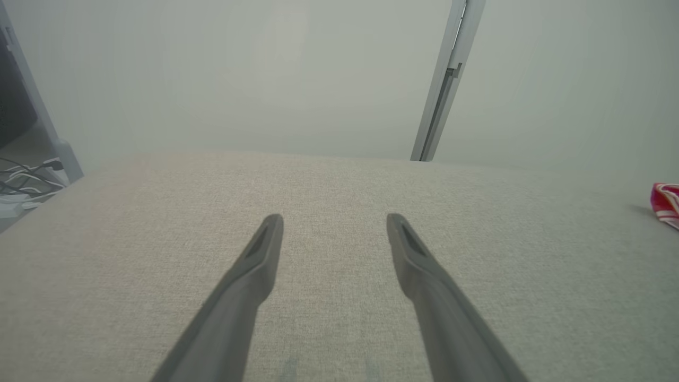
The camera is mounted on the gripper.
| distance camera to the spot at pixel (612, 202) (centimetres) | 36 |
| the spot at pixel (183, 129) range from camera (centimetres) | 63 |
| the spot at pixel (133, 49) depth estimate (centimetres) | 52 |
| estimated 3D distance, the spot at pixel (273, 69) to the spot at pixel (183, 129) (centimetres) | 27 |
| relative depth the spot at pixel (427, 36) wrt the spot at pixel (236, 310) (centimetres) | 50 |
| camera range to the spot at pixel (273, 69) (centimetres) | 57 |
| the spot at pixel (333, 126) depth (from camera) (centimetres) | 65 |
